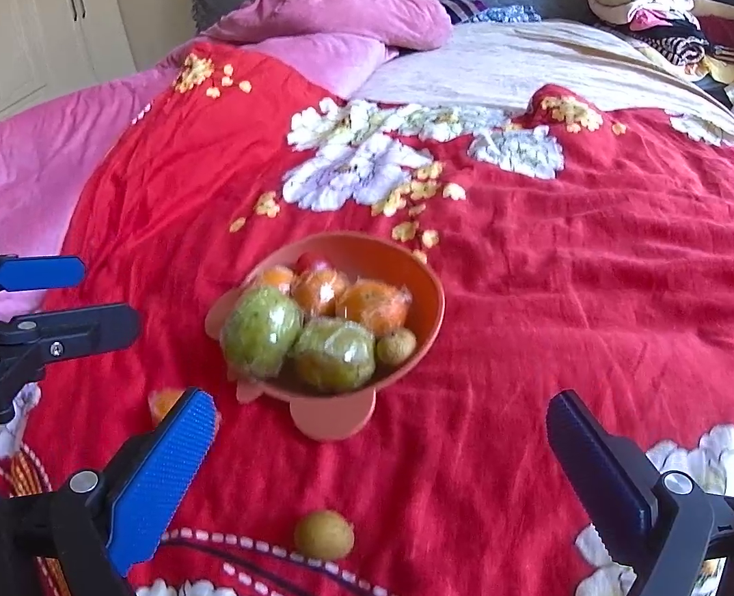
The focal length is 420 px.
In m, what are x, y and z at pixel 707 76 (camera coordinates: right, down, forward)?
(1.237, -0.791, 0.983)

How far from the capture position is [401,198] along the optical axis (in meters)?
0.37

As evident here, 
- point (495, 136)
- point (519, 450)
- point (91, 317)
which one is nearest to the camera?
point (91, 317)

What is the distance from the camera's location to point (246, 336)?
227 millimetres

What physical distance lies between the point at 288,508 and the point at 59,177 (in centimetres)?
44.8

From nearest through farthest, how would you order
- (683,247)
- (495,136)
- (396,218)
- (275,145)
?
1. (683,247)
2. (396,218)
3. (495,136)
4. (275,145)

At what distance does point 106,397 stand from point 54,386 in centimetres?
5.7

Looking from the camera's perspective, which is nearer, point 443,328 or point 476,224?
point 443,328

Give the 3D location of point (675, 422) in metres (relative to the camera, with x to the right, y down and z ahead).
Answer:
(0.153, 0.065, 0.161)

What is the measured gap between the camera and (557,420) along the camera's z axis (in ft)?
0.33

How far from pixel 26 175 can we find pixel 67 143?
0.223ft

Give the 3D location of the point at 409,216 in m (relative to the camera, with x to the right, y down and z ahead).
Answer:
(0.036, -0.068, 0.347)

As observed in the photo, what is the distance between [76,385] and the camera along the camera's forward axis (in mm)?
258

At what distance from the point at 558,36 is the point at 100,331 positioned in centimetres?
144.0

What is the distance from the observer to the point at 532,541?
5.94 inches

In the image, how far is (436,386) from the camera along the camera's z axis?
22.1 cm

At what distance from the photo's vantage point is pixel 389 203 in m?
0.36

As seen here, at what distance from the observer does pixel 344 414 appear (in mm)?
214

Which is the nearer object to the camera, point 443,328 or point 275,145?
point 443,328

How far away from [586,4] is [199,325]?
211.4 centimetres

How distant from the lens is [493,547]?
15.4cm

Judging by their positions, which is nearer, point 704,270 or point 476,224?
point 704,270

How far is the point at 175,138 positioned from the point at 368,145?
0.23 meters
